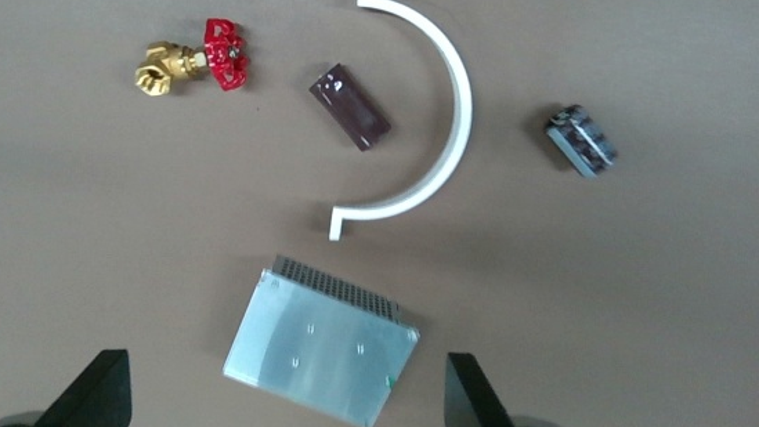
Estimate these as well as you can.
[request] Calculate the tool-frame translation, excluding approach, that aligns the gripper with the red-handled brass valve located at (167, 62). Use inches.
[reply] left: 3.9 in and up: 4.9 in
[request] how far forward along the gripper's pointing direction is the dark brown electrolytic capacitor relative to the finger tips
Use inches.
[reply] 9.2 in
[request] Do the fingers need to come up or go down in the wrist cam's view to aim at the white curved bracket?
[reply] up
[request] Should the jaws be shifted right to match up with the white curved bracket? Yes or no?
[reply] yes
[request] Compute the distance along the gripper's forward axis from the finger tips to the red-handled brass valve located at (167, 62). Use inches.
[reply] 8.9 in
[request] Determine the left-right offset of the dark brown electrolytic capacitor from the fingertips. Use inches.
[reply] right: 0.8 in
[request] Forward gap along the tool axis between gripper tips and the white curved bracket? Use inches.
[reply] 9.3 in
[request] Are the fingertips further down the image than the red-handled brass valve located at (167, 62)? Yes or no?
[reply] yes
